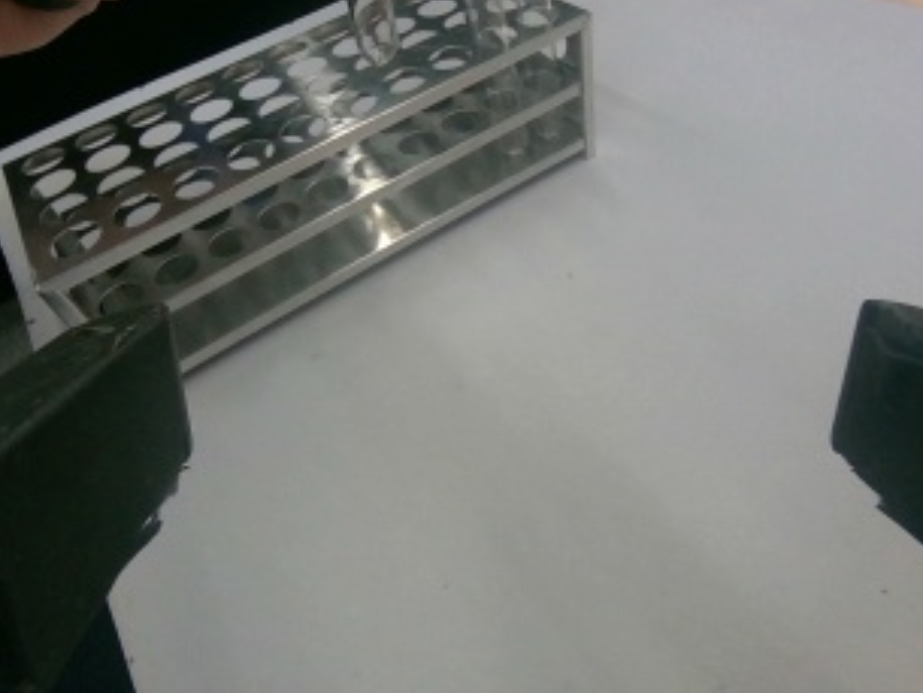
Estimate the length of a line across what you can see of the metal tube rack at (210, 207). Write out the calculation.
Actual size ~ 31.1 cm
Edge pixels: (20, 297), (589, 48)
Size in the image = sqrt((589 - 20)**2 + (297 - 48)**2) = 621 px
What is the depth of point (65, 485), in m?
0.064
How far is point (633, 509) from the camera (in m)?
0.208
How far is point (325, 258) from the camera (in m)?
0.287
